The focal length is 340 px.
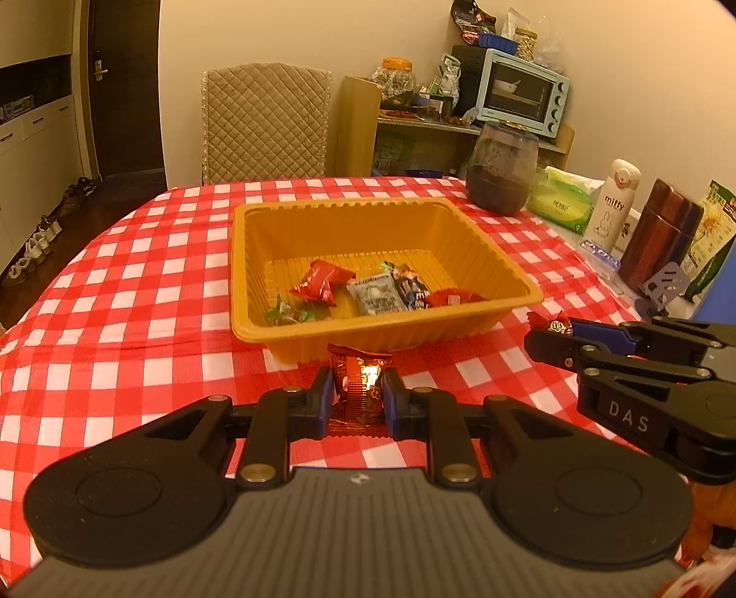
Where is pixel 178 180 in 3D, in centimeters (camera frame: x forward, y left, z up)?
(125.5, 76.3, 46.4)

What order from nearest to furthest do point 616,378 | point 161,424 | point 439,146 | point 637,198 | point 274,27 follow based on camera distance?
point 161,424 → point 616,378 → point 637,198 → point 274,27 → point 439,146

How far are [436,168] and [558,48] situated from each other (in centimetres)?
84.1

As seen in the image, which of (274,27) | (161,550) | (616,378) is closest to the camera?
(161,550)

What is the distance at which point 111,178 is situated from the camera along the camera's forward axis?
7.922 feet

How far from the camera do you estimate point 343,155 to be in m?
1.280

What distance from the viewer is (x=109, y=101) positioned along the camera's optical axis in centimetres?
200.1

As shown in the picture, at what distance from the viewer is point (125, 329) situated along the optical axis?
0.930 feet

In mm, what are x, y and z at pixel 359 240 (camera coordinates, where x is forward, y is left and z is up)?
(425, 0, 62)

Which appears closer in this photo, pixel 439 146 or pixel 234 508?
pixel 234 508

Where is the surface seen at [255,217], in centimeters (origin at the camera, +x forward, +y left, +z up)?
(37.6, 11.8, 8.3)

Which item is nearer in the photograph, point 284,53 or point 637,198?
point 637,198

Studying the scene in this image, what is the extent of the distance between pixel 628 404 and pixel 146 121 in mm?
3205

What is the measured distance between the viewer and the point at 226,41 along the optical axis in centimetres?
96.3

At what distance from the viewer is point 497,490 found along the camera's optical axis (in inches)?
2.06

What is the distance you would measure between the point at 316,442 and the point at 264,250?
23.6cm

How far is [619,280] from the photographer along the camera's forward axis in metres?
0.485

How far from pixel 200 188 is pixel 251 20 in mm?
923

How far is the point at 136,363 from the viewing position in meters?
0.257

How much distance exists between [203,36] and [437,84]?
3.143 ft

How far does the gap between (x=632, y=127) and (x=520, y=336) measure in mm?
1160

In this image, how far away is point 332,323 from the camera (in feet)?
0.784

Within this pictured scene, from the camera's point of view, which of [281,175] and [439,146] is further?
[439,146]
